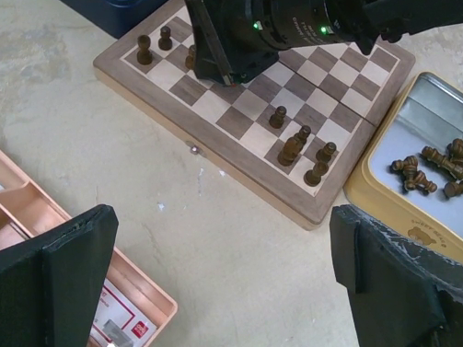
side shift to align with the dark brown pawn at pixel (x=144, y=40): left by 0.099 metres
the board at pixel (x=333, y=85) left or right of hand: right
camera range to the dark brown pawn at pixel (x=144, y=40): 0.403 metres
